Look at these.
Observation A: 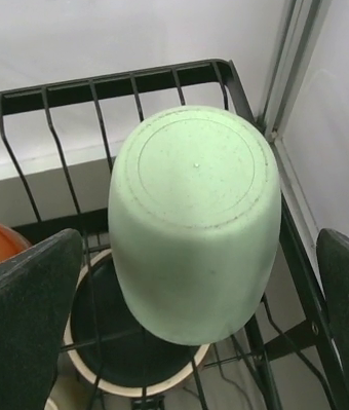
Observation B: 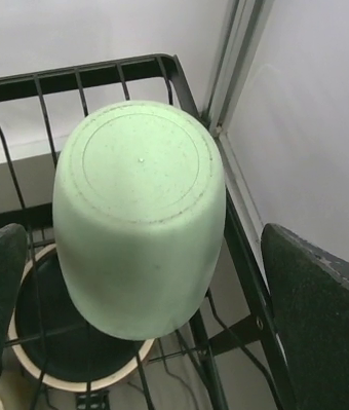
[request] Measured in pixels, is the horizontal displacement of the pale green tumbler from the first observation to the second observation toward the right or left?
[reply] left
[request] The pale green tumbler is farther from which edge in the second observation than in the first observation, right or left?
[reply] right
